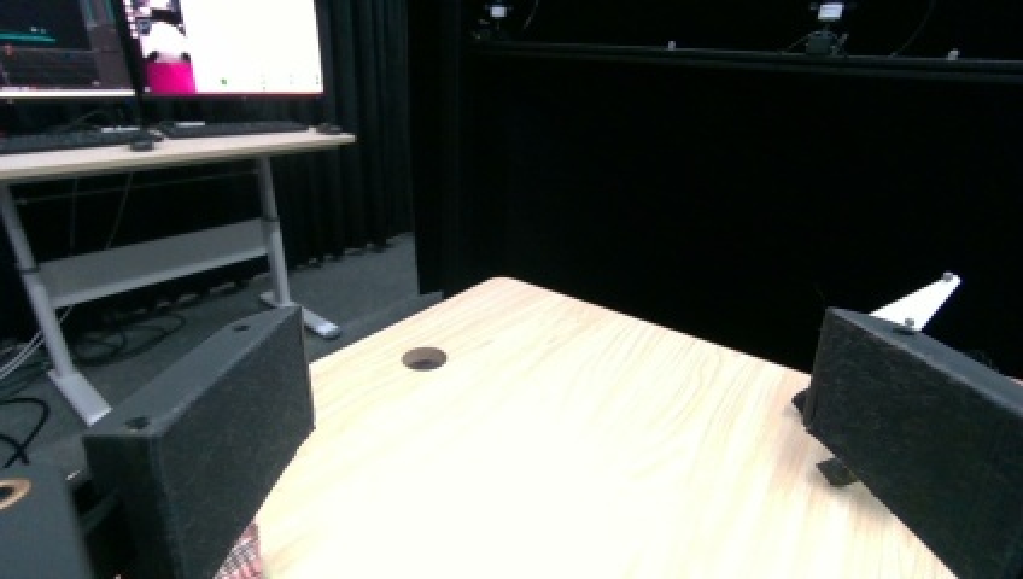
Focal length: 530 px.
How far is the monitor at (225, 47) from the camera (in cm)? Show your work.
Real size ≈ 60.2 cm
Edges: (132, 49), (317, 46)
Size in pixels = sqrt((317 - 132)^2 + (49 - 46)^2) = 185 px
Distance = focal length * real size / size in pixels = 530 * 60.2 / 185 = 172.5 cm
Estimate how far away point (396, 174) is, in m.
2.897
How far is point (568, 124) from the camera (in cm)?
161.5
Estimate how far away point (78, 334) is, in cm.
194.7
